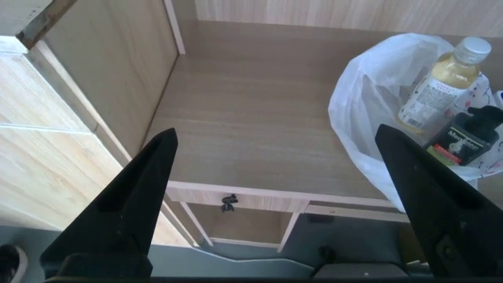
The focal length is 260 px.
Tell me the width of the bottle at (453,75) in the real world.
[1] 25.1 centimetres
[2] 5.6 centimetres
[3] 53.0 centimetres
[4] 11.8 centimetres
2
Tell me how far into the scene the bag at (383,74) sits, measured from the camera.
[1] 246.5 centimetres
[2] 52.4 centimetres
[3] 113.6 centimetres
2
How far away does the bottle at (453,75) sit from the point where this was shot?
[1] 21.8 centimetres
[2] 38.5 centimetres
2
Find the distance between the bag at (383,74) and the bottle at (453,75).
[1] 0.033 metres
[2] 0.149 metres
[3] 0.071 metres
2
